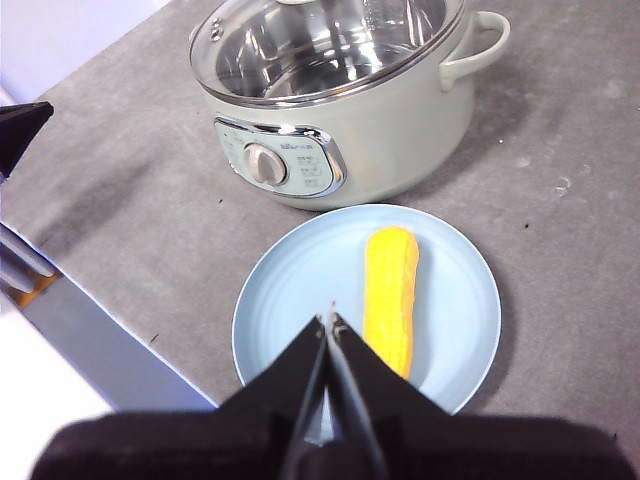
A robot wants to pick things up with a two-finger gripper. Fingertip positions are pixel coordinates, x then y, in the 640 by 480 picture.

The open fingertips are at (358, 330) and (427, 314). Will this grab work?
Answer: Yes

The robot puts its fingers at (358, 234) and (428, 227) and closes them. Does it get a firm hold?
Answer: No

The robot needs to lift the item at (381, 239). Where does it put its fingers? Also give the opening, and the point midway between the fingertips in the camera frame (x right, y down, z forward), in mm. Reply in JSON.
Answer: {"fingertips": [[355, 302], [431, 297]], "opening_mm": 58, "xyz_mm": [49, 47, 344]}

